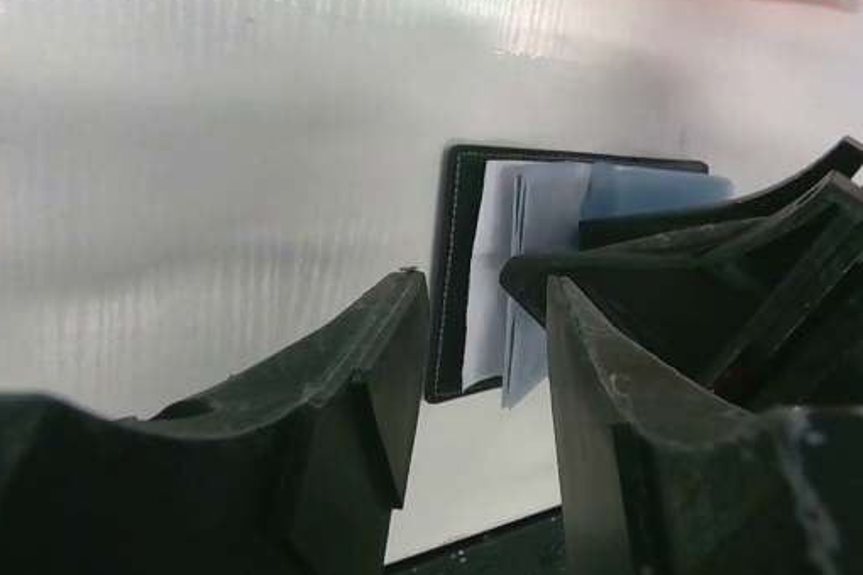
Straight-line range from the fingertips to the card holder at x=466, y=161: 0.11m.
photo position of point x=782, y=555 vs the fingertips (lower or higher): Lower.
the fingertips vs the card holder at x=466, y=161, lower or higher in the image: Lower.
